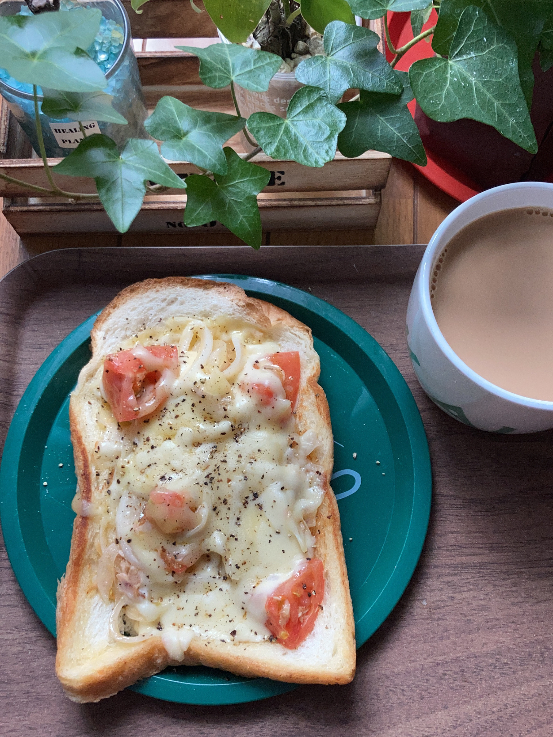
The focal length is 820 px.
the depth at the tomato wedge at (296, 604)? 33.4 cm
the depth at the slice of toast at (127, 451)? 35.1 cm
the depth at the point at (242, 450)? 34.7 cm
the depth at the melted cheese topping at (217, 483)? 34.4 cm
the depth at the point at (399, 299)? 39.4 cm
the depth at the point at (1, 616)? 35.1 cm
